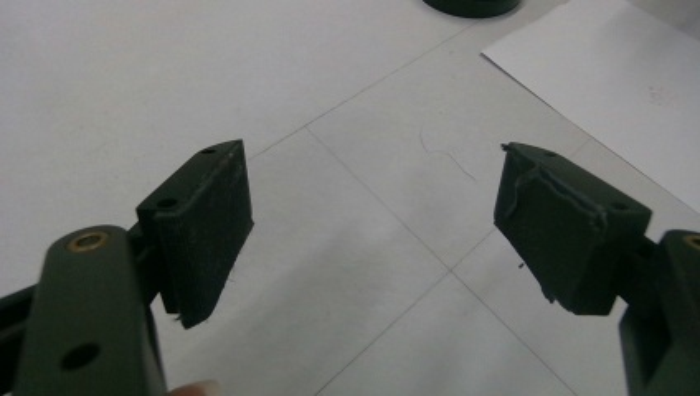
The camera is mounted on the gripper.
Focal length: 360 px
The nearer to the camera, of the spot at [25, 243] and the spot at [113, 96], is the spot at [25, 243].
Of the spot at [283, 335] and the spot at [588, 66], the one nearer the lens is the spot at [283, 335].
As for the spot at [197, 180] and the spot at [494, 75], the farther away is the spot at [494, 75].
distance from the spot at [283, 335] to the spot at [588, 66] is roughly 20.4cm
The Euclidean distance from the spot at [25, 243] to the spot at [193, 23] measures 14.4cm.
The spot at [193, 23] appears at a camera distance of 21.0cm.
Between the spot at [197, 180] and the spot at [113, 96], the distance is 14.3cm.
